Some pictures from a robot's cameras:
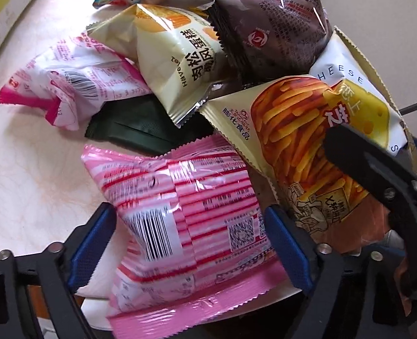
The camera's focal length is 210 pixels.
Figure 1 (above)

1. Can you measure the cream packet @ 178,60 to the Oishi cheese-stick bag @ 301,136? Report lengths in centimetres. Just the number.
7.9
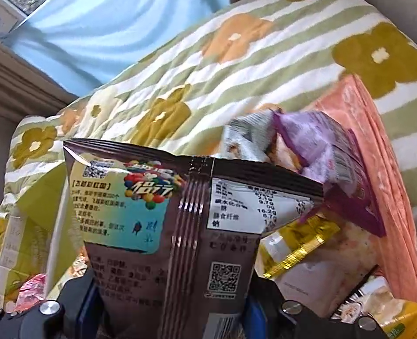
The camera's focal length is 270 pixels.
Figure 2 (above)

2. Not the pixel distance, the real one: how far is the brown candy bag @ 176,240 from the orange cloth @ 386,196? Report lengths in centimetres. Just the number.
23.6
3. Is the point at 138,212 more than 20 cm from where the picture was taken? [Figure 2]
No
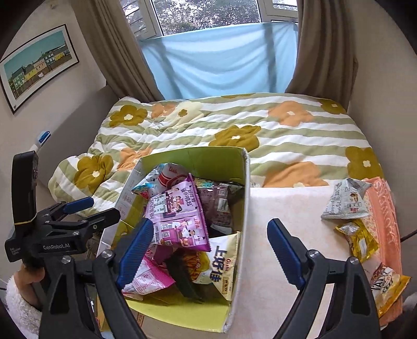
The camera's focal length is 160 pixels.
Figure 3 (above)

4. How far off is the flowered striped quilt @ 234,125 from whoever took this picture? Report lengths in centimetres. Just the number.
84.3
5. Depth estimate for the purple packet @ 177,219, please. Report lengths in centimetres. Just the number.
24.3
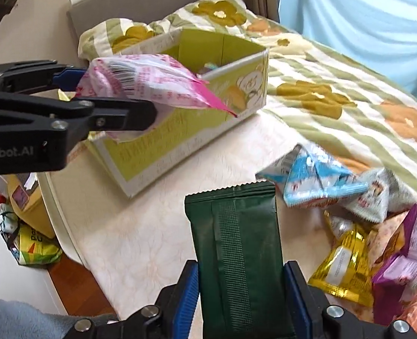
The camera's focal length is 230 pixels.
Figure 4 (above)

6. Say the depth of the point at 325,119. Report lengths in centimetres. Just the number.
65.2
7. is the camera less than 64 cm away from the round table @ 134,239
Yes
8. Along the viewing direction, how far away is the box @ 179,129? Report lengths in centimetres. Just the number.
30.0
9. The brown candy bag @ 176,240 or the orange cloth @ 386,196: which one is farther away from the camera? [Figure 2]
orange cloth
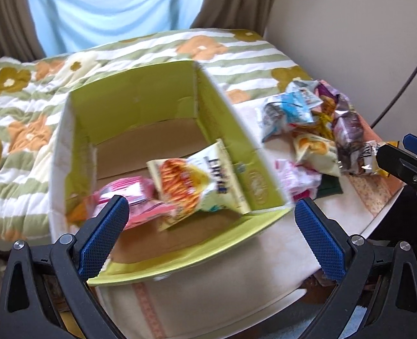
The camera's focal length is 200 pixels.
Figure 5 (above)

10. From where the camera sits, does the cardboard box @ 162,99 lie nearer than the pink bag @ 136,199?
No
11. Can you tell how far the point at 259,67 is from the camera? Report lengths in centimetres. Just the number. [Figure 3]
104.9
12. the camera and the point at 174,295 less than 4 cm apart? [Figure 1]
No
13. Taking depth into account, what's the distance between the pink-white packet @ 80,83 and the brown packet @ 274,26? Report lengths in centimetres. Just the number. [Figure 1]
10.9
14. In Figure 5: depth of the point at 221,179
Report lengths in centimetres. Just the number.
26.1
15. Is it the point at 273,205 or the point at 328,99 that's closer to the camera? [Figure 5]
point at 273,205
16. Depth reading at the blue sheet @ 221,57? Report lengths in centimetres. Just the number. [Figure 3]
103.6
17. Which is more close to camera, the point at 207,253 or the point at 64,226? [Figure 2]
point at 207,253
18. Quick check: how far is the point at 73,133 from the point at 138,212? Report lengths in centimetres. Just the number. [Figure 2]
125.5
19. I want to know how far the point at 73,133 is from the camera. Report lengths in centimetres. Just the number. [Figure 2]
116.2
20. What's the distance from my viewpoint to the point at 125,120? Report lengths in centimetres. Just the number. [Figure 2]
100.5
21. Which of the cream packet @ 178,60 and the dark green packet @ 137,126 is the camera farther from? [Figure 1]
dark green packet
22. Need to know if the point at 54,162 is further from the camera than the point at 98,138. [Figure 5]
No
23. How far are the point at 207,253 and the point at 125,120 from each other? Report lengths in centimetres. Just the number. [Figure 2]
100.1
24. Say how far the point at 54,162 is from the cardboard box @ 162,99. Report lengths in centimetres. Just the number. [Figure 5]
22.9
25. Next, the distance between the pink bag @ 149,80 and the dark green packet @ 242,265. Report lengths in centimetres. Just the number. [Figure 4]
11.2
